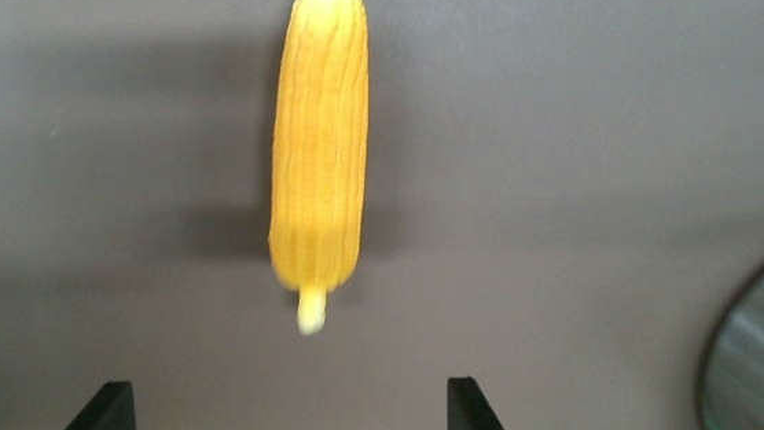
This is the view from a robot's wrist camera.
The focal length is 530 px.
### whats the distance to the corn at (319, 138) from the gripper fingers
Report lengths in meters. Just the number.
0.125

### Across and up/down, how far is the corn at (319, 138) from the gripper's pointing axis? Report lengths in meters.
right by 0.008, up by 0.074

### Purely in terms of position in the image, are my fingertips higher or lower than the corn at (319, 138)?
lower

